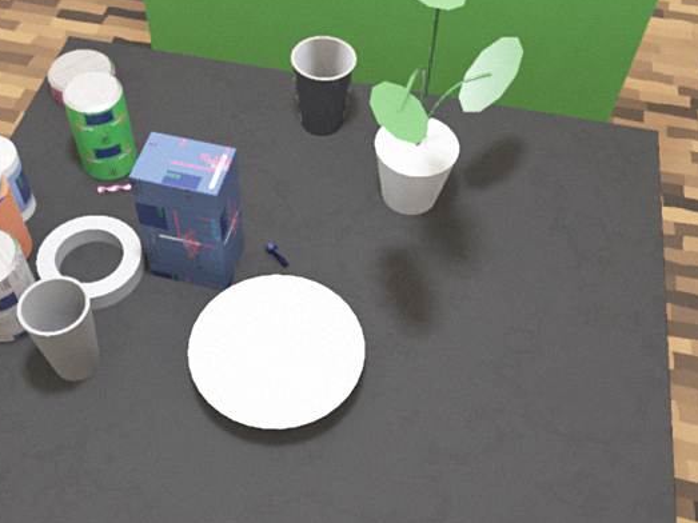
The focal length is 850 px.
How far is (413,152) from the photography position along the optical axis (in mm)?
979

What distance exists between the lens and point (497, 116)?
1143 mm

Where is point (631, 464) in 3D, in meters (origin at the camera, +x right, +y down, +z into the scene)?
(0.284, 0.204, 0.862)

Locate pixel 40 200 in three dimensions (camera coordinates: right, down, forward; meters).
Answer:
(-0.370, -0.073, 1.022)

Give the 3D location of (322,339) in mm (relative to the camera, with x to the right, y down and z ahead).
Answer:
(-29, 84, 921)

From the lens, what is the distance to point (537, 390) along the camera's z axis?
2.971 feet

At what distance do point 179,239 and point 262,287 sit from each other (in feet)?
0.343

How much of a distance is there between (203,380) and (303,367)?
107 mm

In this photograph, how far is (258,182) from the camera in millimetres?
1055

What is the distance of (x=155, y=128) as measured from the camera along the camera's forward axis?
1100 mm

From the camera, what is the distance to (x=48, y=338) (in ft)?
2.613

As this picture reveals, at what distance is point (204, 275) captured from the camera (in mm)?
941

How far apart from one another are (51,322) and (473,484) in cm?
45.3

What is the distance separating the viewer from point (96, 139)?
98.3 centimetres

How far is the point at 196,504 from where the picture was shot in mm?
816
